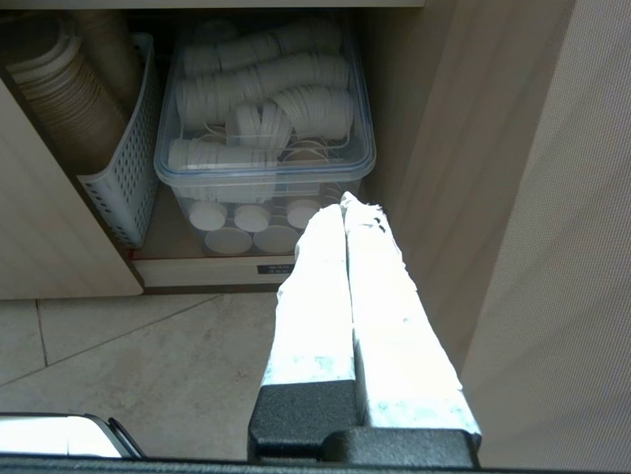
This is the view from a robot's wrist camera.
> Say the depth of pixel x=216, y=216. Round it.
Estimated at 66 centimetres.
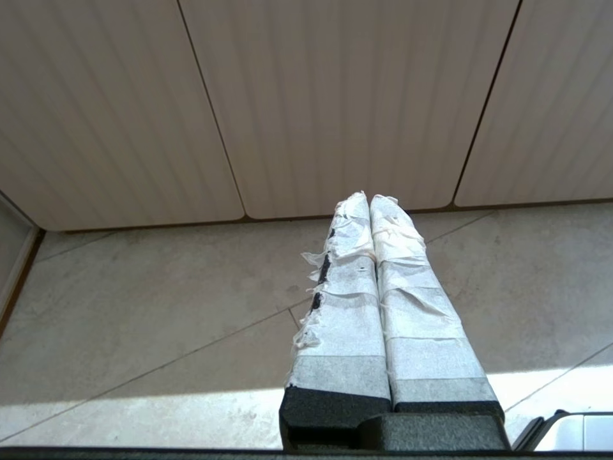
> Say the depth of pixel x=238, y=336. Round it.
Estimated at 78 centimetres.
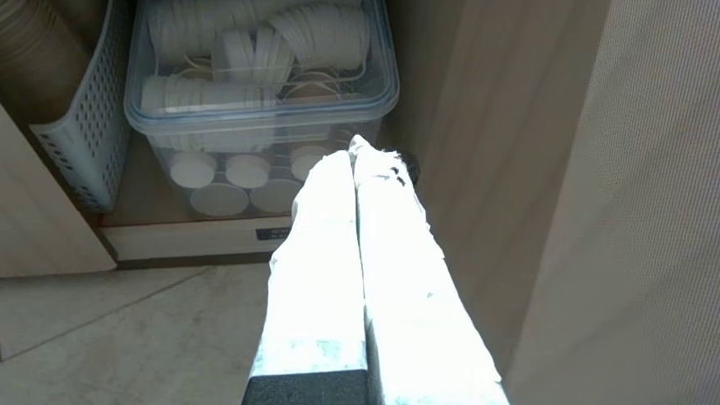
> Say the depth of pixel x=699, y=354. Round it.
Estimated at 25 centimetres.
